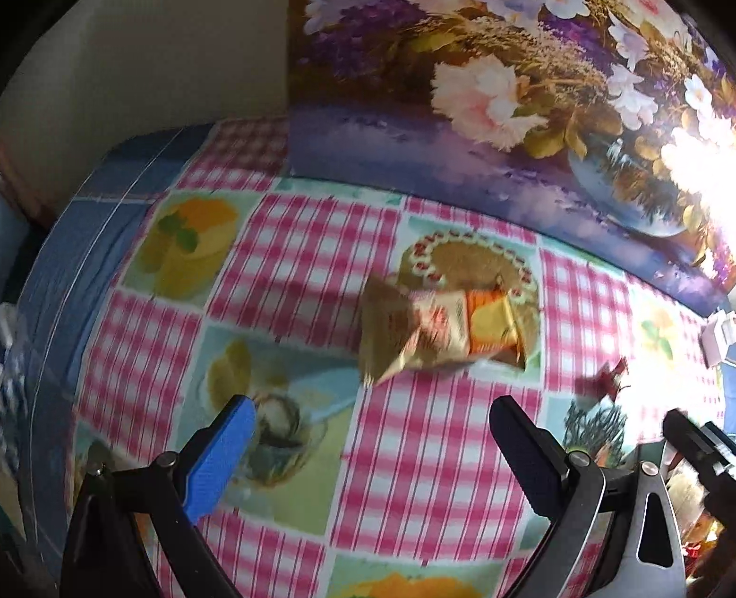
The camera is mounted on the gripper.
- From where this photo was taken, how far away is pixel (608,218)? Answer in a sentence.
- Relative to the camera, pixel (608,218) sits at a depth of 7.5 in.
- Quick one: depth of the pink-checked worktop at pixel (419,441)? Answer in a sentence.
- The depth of the pink-checked worktop at pixel (419,441) is 6.3 in.
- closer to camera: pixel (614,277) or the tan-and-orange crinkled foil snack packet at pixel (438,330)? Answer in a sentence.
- When pixel (614,277) and the tan-and-orange crinkled foil snack packet at pixel (438,330) are compared by distance to the camera, the closer is the tan-and-orange crinkled foil snack packet at pixel (438,330).
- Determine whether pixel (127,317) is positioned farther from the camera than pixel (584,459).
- Yes
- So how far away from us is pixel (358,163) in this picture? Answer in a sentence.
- From the lens, pixel (358,163) is about 9.0 in away.
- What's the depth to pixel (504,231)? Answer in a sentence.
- Measured from the camera, pixel (504,231) is 9.1 in away.
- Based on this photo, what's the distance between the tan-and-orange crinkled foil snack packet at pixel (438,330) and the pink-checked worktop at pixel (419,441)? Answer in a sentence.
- The real-world distance between the tan-and-orange crinkled foil snack packet at pixel (438,330) and the pink-checked worktop at pixel (419,441) is approximately 2.8 in.
